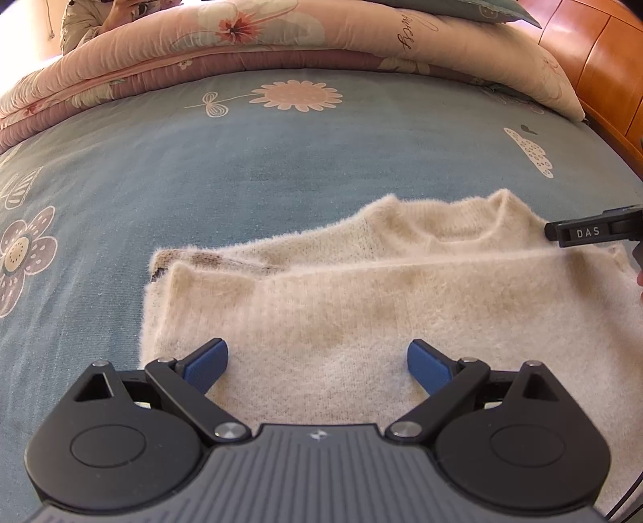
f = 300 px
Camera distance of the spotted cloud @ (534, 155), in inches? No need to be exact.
Looking through the camera, the spotted cloud @ (534, 155) is about 14 in away.
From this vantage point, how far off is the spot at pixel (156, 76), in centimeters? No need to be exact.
The camera is separated from the spot at pixel (156, 76) by 47 cm.
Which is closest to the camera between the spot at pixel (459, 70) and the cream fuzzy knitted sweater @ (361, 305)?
Between the spot at pixel (459, 70) and the cream fuzzy knitted sweater @ (361, 305), the one closer to the camera is the cream fuzzy knitted sweater @ (361, 305).
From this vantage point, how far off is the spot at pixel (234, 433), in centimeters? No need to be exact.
The estimated depth of the spot at pixel (234, 433) from the camera is 6 cm.
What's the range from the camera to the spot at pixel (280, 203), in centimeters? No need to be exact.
In this image, the depth of the spot at pixel (280, 203) is roughly 26 cm.
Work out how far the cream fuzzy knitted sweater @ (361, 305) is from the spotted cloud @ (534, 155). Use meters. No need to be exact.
Measured in 3D, the distance from the cream fuzzy knitted sweater @ (361, 305) to the spotted cloud @ (534, 155) is 0.42 m.
